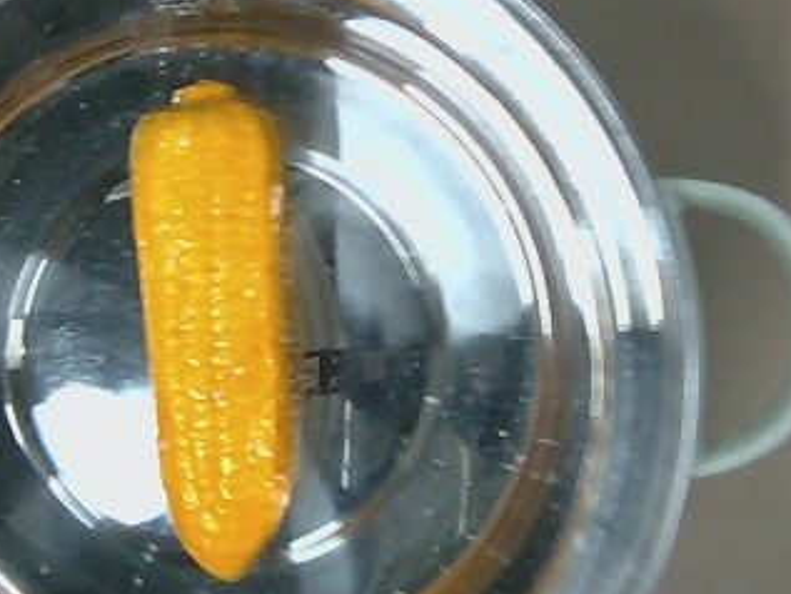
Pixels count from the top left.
How far should the jaws open to grab the corn near x=208, y=153 in cm? About 3.7 cm
Actual length of the corn near x=208, y=153, please. Report lengths in cm. About 13.3 cm
Report the depth value at the corn near x=208, y=153. Report lengths in cm. About 29.8 cm
